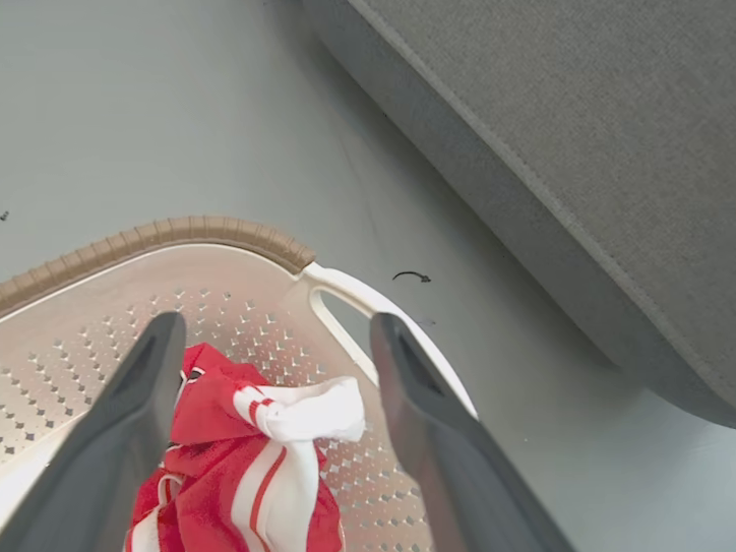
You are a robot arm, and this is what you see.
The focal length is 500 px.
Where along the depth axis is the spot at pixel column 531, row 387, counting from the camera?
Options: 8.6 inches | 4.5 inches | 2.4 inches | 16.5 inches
16.5 inches
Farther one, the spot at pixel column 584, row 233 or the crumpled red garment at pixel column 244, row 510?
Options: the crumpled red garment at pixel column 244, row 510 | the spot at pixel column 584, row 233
the spot at pixel column 584, row 233
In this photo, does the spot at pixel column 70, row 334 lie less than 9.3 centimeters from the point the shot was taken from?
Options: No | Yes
No
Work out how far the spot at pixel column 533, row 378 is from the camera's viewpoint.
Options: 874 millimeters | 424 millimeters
424 millimeters
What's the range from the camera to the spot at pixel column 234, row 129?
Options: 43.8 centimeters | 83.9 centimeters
43.8 centimeters
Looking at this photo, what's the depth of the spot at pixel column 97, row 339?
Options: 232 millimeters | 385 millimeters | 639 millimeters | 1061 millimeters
232 millimeters
